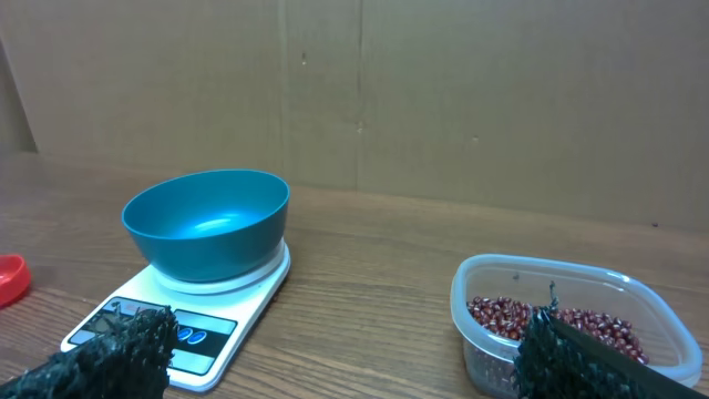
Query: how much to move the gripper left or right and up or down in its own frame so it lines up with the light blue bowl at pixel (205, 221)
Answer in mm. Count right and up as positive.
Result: -185, -141
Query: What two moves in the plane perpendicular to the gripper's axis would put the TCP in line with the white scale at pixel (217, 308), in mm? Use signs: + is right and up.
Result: -129, -167
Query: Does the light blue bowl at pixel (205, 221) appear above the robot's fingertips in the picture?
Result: yes
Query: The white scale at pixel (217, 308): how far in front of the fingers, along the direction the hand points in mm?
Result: 195
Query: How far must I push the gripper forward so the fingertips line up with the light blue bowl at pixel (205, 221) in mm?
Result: 322
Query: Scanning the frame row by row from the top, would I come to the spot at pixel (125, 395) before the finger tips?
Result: no
